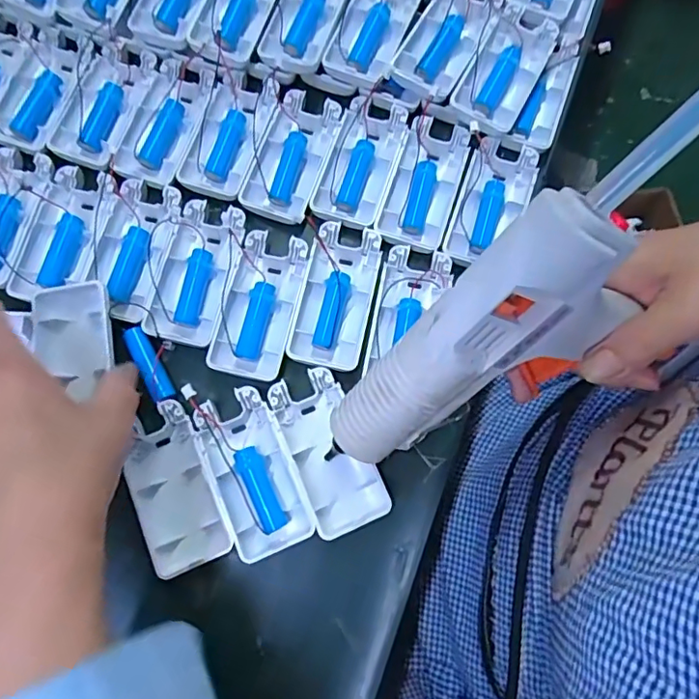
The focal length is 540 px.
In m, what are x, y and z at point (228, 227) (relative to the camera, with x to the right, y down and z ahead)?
(-0.078, -0.078, 0.345)

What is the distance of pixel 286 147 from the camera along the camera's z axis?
357mm

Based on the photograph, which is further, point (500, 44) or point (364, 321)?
point (500, 44)

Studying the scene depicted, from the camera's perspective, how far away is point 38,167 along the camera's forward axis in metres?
0.352

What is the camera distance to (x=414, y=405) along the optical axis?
0.851ft

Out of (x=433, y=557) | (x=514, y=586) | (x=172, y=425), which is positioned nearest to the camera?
(x=172, y=425)

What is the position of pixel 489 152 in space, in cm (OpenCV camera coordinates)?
(9.4, -13.3, 36.2)

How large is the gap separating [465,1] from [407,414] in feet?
0.973

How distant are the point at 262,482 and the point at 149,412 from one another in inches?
3.22

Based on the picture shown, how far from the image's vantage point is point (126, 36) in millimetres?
376

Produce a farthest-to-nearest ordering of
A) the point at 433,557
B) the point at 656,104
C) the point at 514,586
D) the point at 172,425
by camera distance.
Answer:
1. the point at 656,104
2. the point at 433,557
3. the point at 514,586
4. the point at 172,425

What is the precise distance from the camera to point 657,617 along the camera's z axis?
18.7cm

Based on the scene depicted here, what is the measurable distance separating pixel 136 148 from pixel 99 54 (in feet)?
0.281

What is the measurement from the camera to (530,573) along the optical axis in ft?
1.124

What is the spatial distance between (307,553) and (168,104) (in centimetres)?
30.3

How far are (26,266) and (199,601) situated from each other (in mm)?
231

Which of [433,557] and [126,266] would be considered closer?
[126,266]

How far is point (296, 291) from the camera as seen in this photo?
0.334 meters

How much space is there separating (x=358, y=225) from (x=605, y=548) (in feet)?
0.746

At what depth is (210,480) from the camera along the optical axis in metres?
0.306

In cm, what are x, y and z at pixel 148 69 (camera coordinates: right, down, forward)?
(-14.0, -19.5, 37.4)

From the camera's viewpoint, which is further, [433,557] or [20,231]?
[433,557]

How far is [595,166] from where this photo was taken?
3.889 feet
